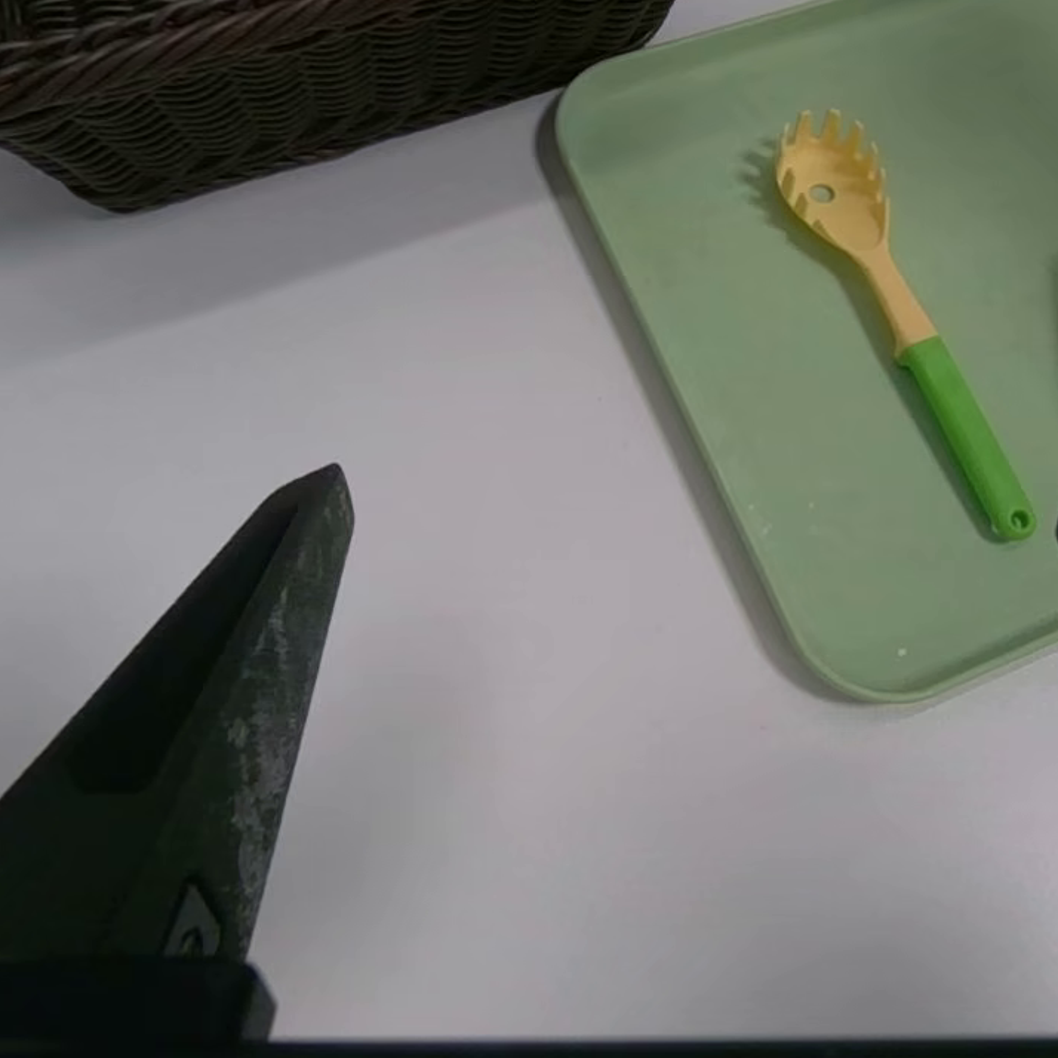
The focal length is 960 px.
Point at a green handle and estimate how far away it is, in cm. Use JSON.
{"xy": [929, 363], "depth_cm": 32.8}
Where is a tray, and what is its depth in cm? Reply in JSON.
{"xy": [1040, 151], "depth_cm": 37.7}
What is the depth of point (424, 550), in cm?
31.4
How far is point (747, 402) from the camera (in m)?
0.335
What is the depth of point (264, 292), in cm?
34.3
